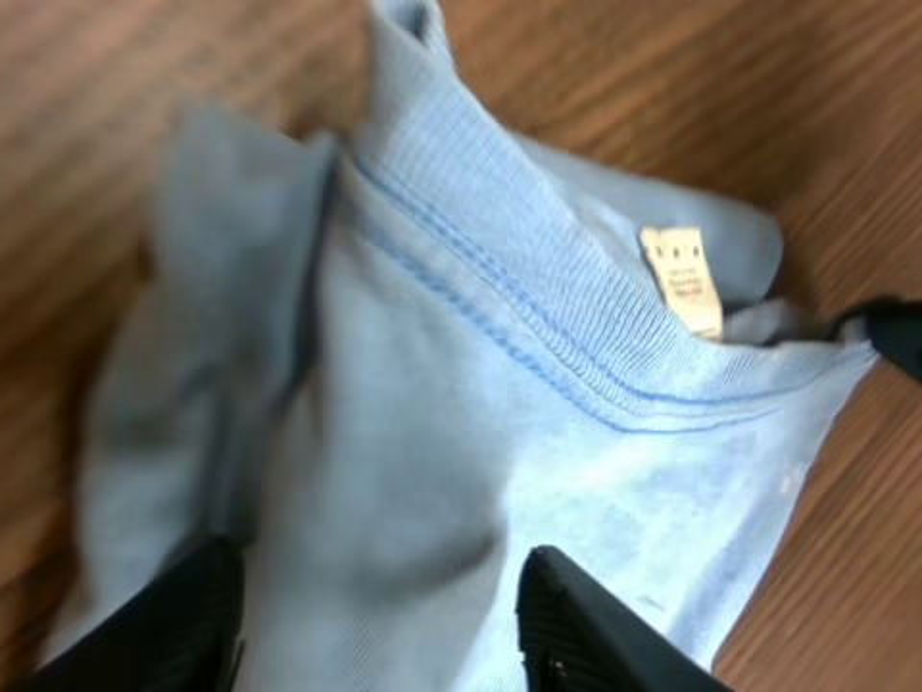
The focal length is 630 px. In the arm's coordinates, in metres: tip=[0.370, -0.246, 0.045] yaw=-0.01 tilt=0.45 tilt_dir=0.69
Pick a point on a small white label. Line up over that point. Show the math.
Small white label: at (673, 243)
Where the gripper would land: (305, 461)
Offset right in the image ≈ 0.101 m
Offset up in the image ≈ 0.049 m
Image right, in the arm's axes = (cos(yaw), sin(yaw)) = (cos(-0.01), sin(-0.01)) = (1.000, -0.010)
Image up, in the arm's axes = (-sin(yaw), cos(yaw)) = (0.010, 1.000)
Move = offset right × image right + offset up × image up = 0.101 × (1.000, -0.010) + 0.049 × (0.010, 1.000) = (0.101, 0.048) m
Target = tip + move = (0.370, -0.246) + (0.101, 0.048) = (0.471, -0.198) m
Distance to move = √(0.101² + 0.048²) = 0.112 m
Lined up to begin with (within 0.02 m)? 0.112 ≥ 0.02, so no
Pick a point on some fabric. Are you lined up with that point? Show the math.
Fabric: at (412, 395)
Where the gripper would land: (305, 461)
Offset right in the image ≈ 0.025 m
Offset up in the image ≈ 0.013 m
Image right, in the arm's axes = (cos(yaw), sin(yaw)) = (cos(-0.01), sin(-0.01)) = (1.000, -0.010)
Image up, in the arm's axes = (-sin(yaw), cos(yaw)) = (0.010, 1.000)
Move = offset right × image right + offset up × image up = 0.025 × (1.000, -0.010) + 0.013 × (0.010, 1.000) = (0.025, 0.013) m
Target = tip + move = (0.370, -0.246) + (0.025, 0.013) = (0.395, -0.233) m
Distance to move = √(0.025² + 0.013²) = 0.028 m
Lined up (within 0.02 m)? 0.028 ≥ 0.02, so no
